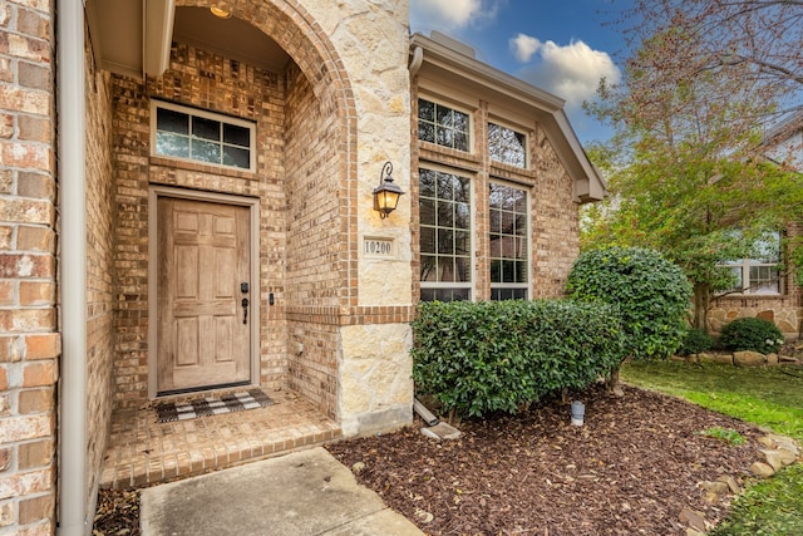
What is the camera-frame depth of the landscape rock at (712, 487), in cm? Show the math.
Edges: (699, 486), (729, 488)
Actual span parallel to the image plane ≈ 21.6 cm
Apparent span = √((729 - 699)² + (488 - 486)²) = 30 px
Focal length ≈ 390 px
Distance = focal length · actual span / apparent span = 390 · 21.6 / 30 = 280.8 cm
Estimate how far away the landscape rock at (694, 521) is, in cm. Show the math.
Edges: (686, 507), (699, 535)
Actual span parallel to the image plane ≈ 18.9 cm
Apparent span = √((699 - 686)² + (535 - 507)²) = 31 px
Distance = focal length · actual span / apparent span = 390 · 18.9 / 31 = 237.8 cm
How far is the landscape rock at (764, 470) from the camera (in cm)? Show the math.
Edges: (750, 465), (773, 474)
Actual span parallel to the image plane ≈ 19.4 cm
Apparent span = √((773 - 750)² + (474 - 465)²) = 25 px
Distance = focal length · actual span / apparent span = 390 · 19.4 / 25 = 302.6 cm
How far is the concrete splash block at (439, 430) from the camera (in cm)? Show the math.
Edges: (421, 432), (461, 432)
Actual span parallel to the image plane ≈ 35.1 cm
Apparent span = 461 - 421 = 40 px
Distance = focal length · actual span / apparent span = 390 · 35.1 / 40 = 342.2 cm
